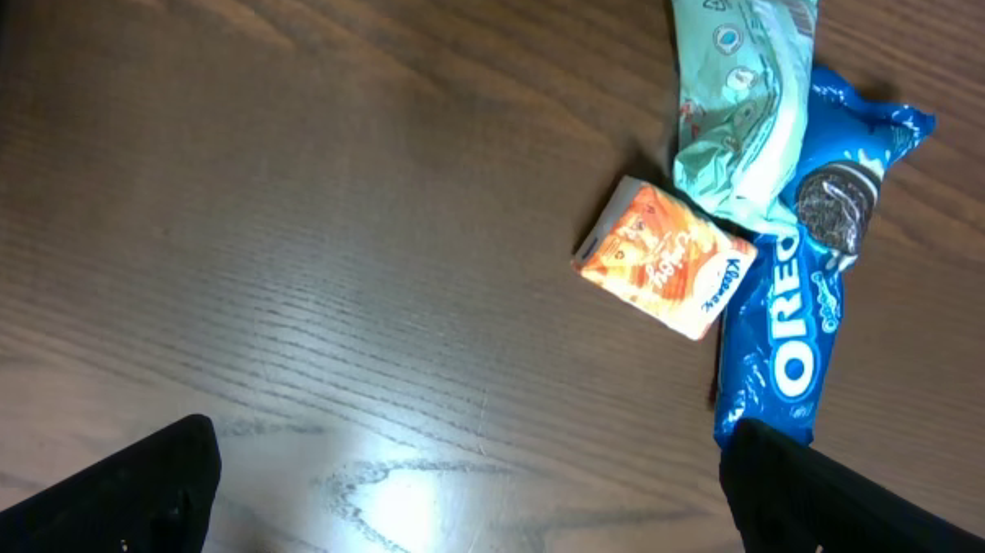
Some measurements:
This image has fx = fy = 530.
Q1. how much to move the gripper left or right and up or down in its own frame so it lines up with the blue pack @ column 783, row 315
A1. 157 mm to the right, then 67 mm down.

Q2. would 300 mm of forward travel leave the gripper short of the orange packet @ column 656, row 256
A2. No.

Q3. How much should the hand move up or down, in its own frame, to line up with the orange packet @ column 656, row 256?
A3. 35 mm down.

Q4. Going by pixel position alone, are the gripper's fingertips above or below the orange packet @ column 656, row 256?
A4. Below.

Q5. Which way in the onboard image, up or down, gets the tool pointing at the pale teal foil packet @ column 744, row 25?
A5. Up.

